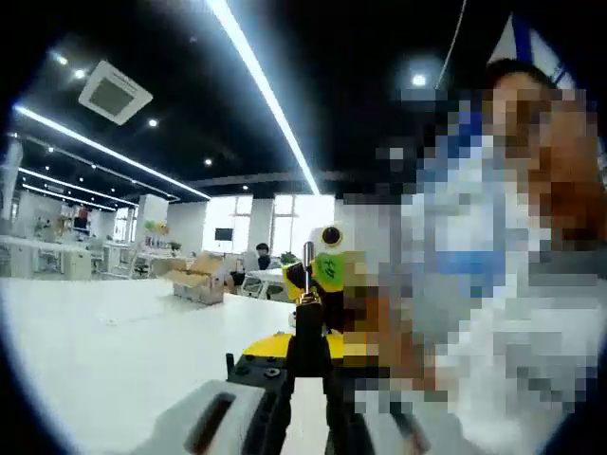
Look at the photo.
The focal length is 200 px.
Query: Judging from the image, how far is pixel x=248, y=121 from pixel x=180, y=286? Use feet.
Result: Approximately 9.1 feet
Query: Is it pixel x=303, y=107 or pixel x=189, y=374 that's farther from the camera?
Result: Pixel x=303, y=107
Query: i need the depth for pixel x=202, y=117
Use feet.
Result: Approximately 7.6 feet
